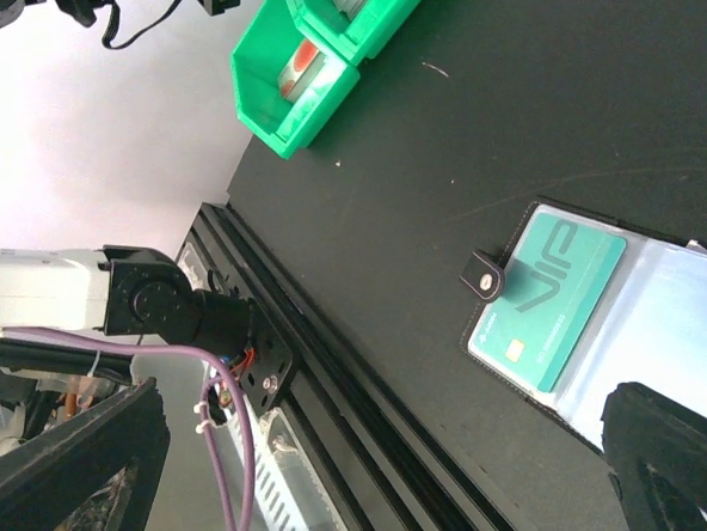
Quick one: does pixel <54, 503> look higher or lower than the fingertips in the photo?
Lower.

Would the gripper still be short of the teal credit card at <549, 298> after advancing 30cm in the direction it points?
No.

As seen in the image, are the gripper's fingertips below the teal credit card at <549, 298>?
Yes.

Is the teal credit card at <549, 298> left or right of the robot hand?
right

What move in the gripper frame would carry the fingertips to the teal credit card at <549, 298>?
Right by 8.8cm, down by 6.0cm, forward by 13.8cm.

